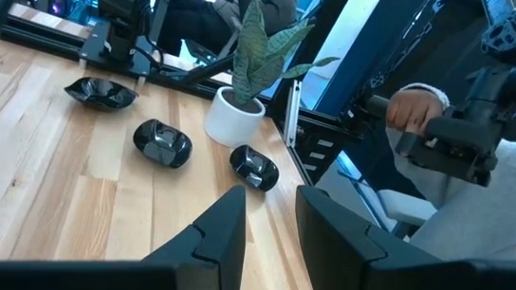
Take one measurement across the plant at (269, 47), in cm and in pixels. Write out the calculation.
Real span: about 12.4 cm
Edges: (249, 6), (284, 78)
Span in the image = sqrt((284 - 249)^2 + (78 - 6)^2) = 80 px
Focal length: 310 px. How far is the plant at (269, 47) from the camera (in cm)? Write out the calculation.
Distance = focal length * real span / span in the image = 310 * 12.4 / 80 = 48.0 cm
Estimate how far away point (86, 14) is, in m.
2.358
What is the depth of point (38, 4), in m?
1.685
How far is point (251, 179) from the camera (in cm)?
47.2
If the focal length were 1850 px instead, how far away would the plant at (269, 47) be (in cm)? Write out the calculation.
Distance = focal length * real span / span in the image = 1850 * 12.4 / 80 = 286.8 cm
